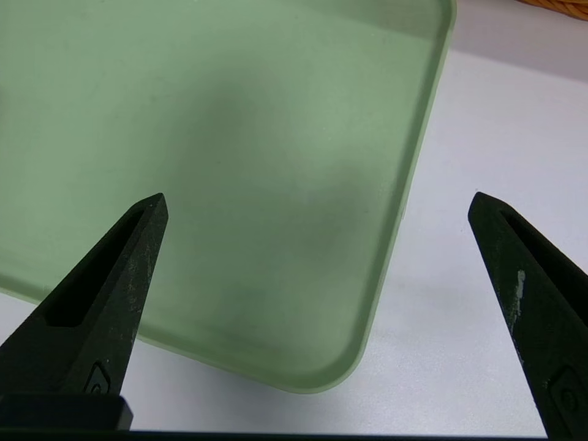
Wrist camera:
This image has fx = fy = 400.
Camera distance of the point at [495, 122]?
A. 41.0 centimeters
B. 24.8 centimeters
B
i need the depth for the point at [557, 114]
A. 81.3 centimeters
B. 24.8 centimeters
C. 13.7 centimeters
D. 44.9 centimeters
B
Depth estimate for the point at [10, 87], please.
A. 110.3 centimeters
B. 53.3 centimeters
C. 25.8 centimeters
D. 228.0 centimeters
C
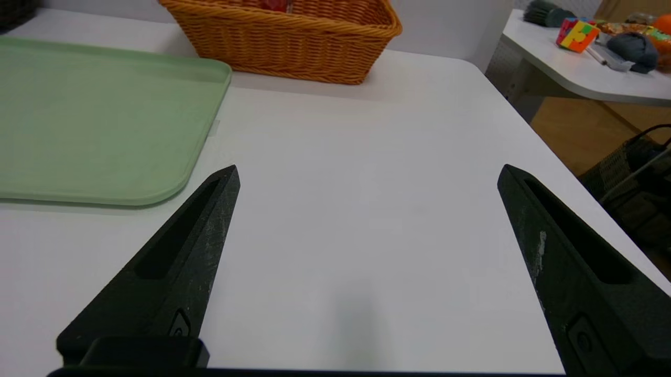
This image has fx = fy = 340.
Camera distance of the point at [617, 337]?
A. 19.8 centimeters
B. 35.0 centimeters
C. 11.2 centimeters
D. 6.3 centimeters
D
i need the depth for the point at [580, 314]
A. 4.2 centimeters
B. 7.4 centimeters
B
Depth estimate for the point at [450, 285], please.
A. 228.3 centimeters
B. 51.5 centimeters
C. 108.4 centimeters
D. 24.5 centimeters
D
